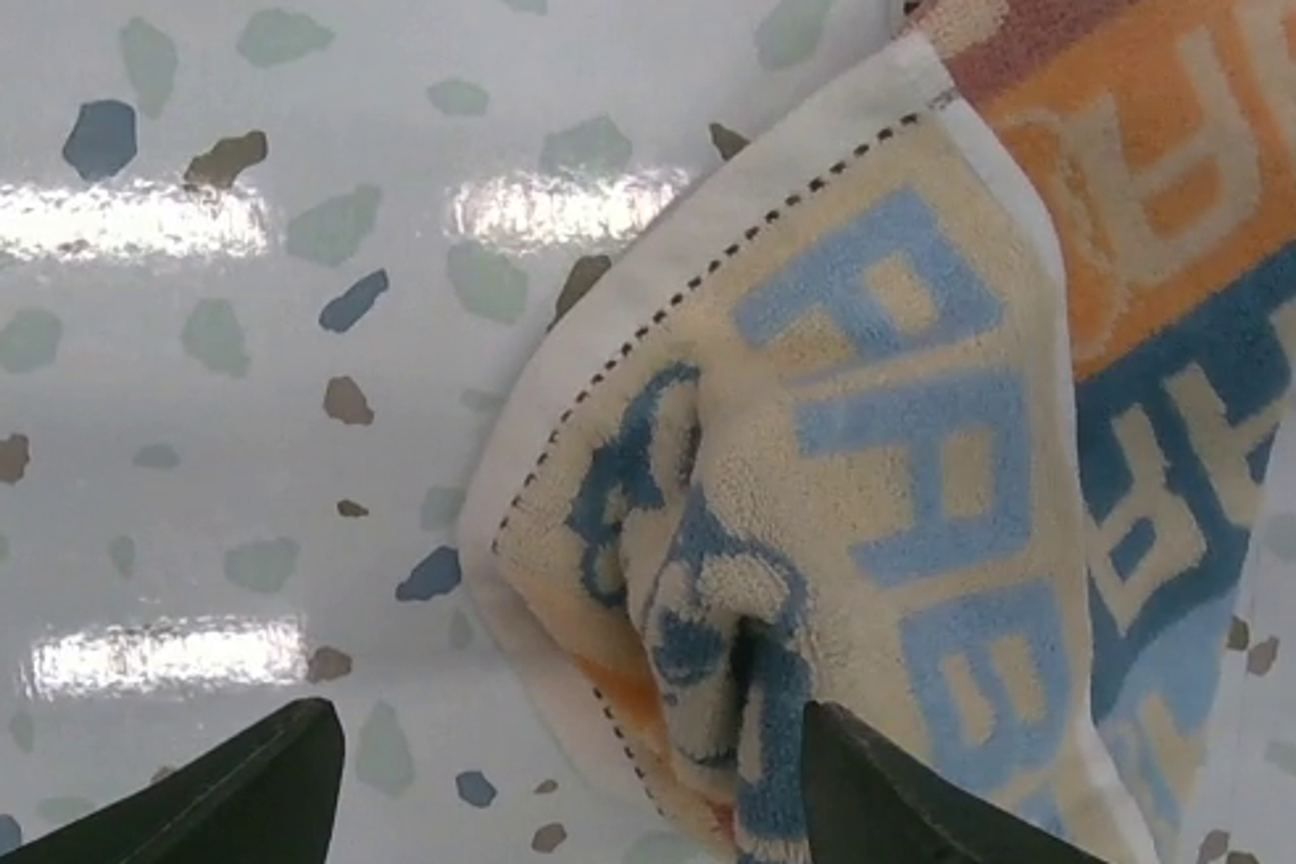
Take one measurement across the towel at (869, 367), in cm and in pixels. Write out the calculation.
Real size ≈ 15.4 cm
Edges: (583, 297), (1266, 465)
Size in the image = √((1266 − 583)² + (465 − 297)²) = 703 px
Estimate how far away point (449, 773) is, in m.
0.23
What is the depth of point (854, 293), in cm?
18.8
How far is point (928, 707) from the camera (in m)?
0.17
